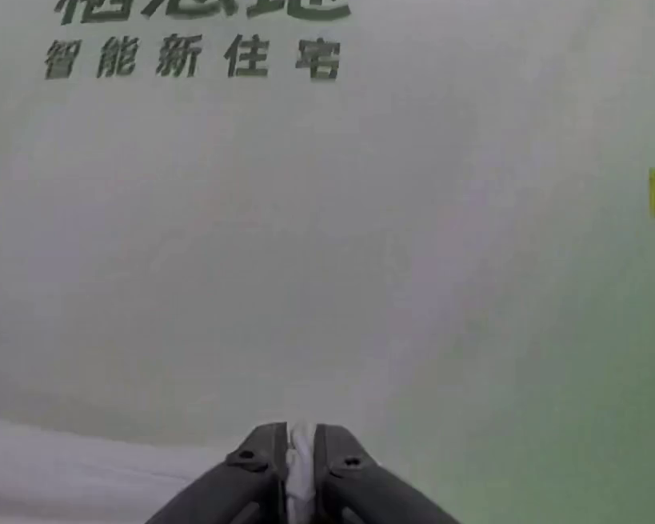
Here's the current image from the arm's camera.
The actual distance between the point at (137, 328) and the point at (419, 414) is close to 252 millimeters.
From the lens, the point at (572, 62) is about 384 millimeters away.
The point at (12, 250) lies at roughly 363 millimeters from the camera.
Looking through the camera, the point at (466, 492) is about 374 millimeters away.
